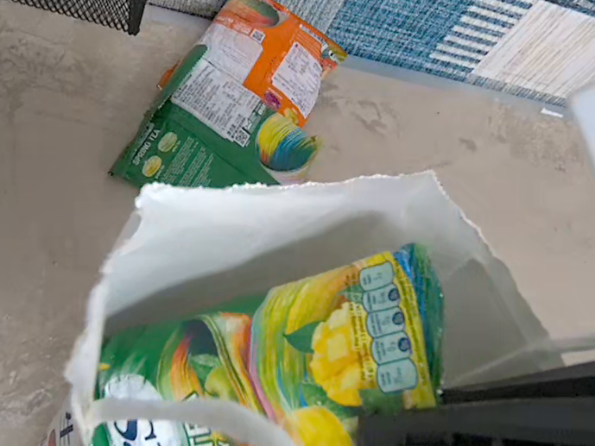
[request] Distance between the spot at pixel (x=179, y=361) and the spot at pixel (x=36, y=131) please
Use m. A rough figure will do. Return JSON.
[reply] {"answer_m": 0.31}
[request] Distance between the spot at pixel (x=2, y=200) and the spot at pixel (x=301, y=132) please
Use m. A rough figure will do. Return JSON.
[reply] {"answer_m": 0.25}
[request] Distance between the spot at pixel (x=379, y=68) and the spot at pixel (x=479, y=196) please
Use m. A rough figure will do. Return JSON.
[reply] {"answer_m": 0.17}
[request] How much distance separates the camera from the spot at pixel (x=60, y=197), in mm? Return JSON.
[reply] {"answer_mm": 432}
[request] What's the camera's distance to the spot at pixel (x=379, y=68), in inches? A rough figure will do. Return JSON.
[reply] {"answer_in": 27}
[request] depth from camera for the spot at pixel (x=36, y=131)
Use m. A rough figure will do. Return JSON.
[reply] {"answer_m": 0.45}
